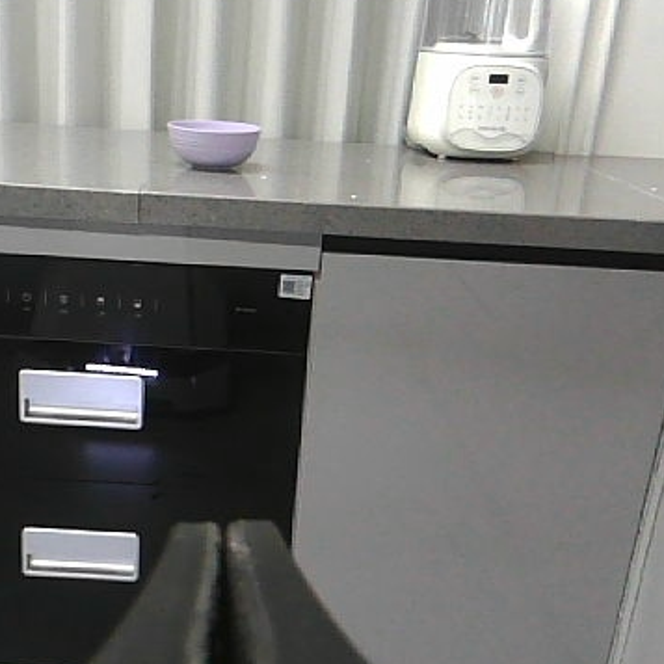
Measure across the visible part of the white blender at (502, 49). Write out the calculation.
Physical size ≈ 19.6 cm
Edges: (422, 40), (546, 54)
Size in pixels = sqrt((546 - 422)^2 + (54 - 40)^2) = 125 px
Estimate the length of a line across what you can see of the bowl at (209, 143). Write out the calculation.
Physical size ≈ 11.5 cm
Edges: (172, 141), (254, 147)
Size in pixels = sqrt((254 - 172)^2 + (147 - 141)^2) = 82 px
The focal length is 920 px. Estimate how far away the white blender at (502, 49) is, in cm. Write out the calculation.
Depth = focal length * physical size / size in pixels = 920 * 19.6 / 125 = 144.3 cm
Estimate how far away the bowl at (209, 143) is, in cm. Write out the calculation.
Depth = focal length * physical size / size in pixels = 920 * 11.5 / 82 = 129.0 cm
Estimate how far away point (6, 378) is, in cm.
119.6
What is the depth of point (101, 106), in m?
1.70
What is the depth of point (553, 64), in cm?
165.5
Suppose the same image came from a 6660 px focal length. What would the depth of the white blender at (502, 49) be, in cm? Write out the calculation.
Depth = focal length * physical size / size in pixels = 6660 * 19.6 / 125 = 1044.3 cm
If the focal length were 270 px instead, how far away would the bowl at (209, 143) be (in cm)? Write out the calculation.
Depth = focal length * physical size / size in pixels = 270 * 11.5 / 82 = 37.9 cm
